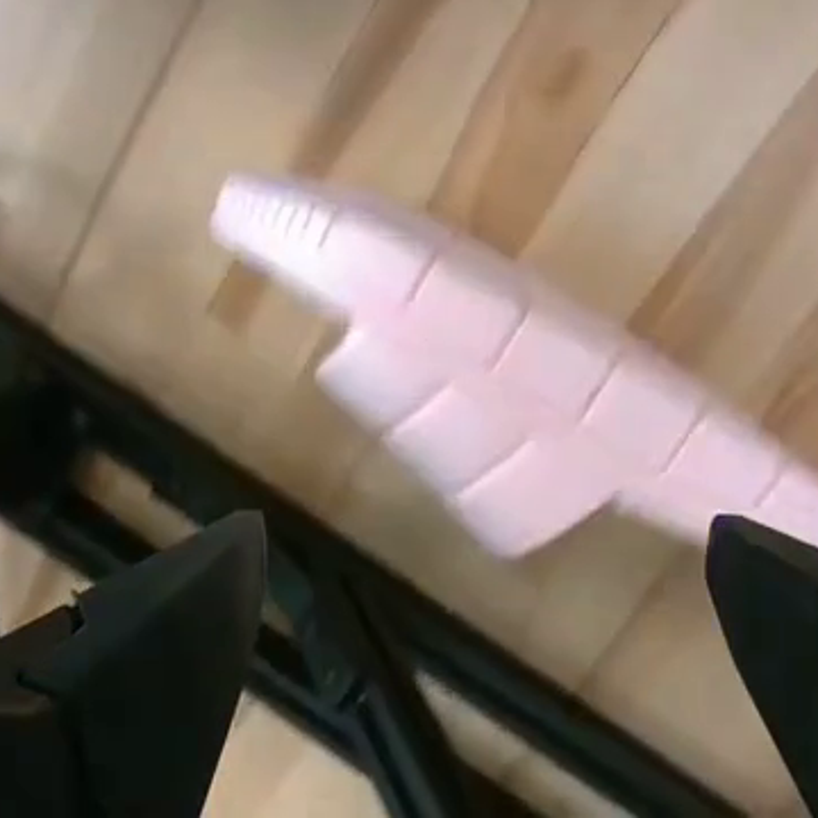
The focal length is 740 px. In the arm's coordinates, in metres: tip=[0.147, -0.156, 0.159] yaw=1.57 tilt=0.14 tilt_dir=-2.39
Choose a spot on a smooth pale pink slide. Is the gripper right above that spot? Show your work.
Smooth pale pink slide: at (539, 416)
Spot straight below the gripper: (494, 413)
Error right in the image ≈ 0.012 m
Error up in the image ≈ -0.001 m
Image right, in the arm's axes = (cos(yaw), sin(yaw)) = (cos(1.57), sin(1.57)) = (0.001, 1.000)
Image up, in the arm's axes = (-sin(yaw), cos(yaw)) = (-1.000, 0.001)
Move = error right * image right + error up * image up = 0.012 * (0.001, 1.000) + (-0.001) * (-1.000, 0.001) = (0.001, 0.012) m
Goal = tip + move = (0.147, -0.156) + (0.001, 0.012) = (0.148, -0.144) m
Length of the move = sqrt(0.001^2 + 0.012^2) = 0.012 m
Lined up (within 0.02 m)? 0.012 < 0.02, so yes
